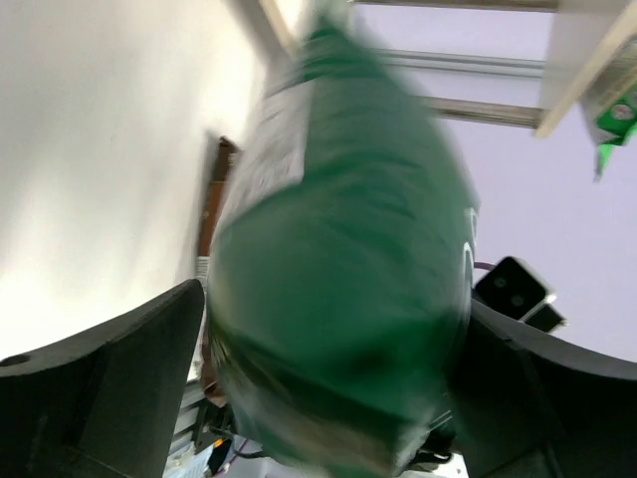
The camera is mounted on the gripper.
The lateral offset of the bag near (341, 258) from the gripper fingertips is 7 millimetres to the right.
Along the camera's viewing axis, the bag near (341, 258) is 89 millimetres out.
